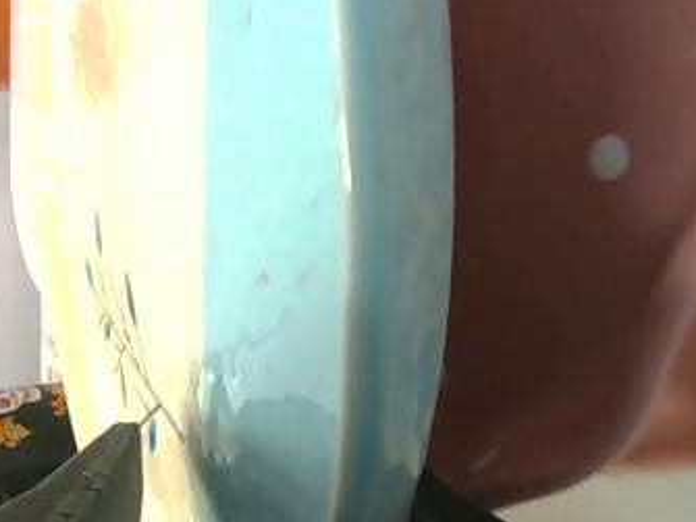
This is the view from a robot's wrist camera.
What is the Euclidean distance from the gripper fingertips to the plate at pixel column 296, row 308 (millimeters)? 59 mm
